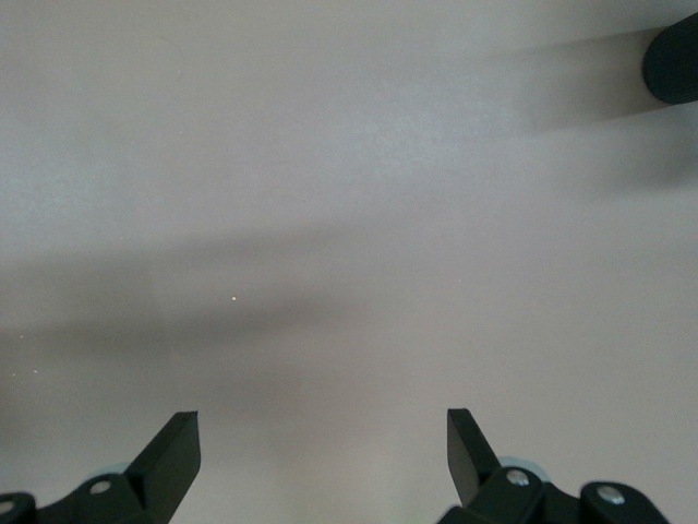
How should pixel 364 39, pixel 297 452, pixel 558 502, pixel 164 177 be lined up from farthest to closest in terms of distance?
pixel 297 452
pixel 164 177
pixel 364 39
pixel 558 502

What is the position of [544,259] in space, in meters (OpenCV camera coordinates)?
(0.263, -0.006, 0.573)

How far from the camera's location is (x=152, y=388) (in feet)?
2.02

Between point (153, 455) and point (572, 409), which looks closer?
point (153, 455)

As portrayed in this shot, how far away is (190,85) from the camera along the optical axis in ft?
1.75

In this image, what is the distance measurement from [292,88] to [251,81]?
0.05 m

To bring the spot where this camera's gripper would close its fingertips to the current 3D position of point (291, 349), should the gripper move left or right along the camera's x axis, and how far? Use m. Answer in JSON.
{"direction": "left", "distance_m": 0.075}

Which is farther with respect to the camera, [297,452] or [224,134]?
[297,452]

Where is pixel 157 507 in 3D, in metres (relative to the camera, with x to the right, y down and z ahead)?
(-0.057, 0.071, 0.122)

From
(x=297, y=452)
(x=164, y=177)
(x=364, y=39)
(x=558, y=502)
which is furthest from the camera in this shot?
(x=297, y=452)

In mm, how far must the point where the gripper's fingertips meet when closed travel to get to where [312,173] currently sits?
431

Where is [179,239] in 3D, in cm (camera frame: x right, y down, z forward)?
(-23.4, -3.3, 57.2)

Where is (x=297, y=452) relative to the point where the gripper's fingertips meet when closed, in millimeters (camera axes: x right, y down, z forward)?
(-71, 225, 470)

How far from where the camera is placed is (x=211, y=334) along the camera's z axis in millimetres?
598

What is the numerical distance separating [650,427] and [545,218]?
359mm

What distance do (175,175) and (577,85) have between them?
532 mm

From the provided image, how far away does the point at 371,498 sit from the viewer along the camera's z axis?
649 millimetres

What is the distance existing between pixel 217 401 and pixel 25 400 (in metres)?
0.28

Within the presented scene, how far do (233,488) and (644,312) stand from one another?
0.66 meters

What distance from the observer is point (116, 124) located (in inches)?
21.40

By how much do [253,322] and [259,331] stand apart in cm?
1.5

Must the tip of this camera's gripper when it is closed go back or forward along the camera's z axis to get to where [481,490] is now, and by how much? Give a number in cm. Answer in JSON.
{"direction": "back", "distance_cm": 5.6}

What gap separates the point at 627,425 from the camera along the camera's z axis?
2.034 feet

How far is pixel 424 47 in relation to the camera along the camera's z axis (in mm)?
523

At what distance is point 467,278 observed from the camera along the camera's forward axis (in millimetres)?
580

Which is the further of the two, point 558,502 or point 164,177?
point 164,177

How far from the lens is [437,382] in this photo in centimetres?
61.0
